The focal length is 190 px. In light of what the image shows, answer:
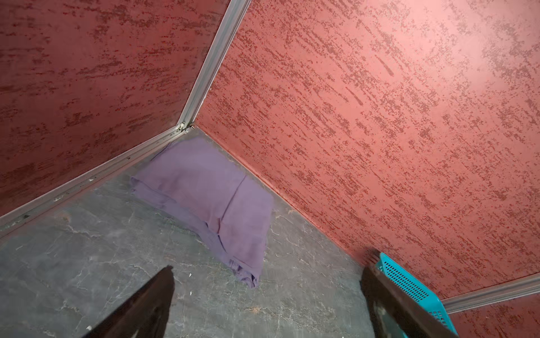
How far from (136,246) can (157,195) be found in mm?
90

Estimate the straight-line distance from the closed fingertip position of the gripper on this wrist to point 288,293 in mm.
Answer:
455

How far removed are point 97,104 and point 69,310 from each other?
28.5cm

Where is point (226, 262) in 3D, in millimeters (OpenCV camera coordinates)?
(-90, 193, 413)

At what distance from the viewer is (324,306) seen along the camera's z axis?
0.517 metres

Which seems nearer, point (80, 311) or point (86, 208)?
point (80, 311)

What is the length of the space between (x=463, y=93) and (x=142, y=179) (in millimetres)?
730

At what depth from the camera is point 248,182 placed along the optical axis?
0.584 metres

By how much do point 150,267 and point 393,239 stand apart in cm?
75.5

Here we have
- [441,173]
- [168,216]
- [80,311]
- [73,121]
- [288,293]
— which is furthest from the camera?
[441,173]

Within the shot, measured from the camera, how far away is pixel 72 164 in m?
0.357

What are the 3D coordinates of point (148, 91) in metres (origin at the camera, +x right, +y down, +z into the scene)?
(-0.259, -0.154, 0.409)

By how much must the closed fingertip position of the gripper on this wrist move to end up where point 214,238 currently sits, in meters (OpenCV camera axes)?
(-0.112, 0.089, 0.307)

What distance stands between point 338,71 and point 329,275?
0.562 m

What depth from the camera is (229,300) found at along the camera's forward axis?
38.3cm

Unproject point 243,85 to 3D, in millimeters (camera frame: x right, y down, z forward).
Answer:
(-75, -234, 574)

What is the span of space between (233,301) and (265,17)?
61.9 cm

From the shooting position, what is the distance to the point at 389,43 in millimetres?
438

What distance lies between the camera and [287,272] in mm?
513

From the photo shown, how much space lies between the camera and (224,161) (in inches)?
22.41

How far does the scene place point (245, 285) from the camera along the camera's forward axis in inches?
16.61

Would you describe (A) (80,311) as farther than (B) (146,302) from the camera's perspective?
Yes

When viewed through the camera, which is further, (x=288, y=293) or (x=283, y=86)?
(x=283, y=86)

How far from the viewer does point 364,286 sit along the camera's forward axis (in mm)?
93

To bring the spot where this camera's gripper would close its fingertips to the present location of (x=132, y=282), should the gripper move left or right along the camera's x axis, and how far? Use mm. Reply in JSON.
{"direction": "left", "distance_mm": 220}

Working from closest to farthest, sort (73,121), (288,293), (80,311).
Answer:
1. (80,311)
2. (73,121)
3. (288,293)

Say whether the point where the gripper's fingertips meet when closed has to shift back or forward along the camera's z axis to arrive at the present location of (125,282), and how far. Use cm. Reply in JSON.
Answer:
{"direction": "forward", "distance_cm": 20.9}
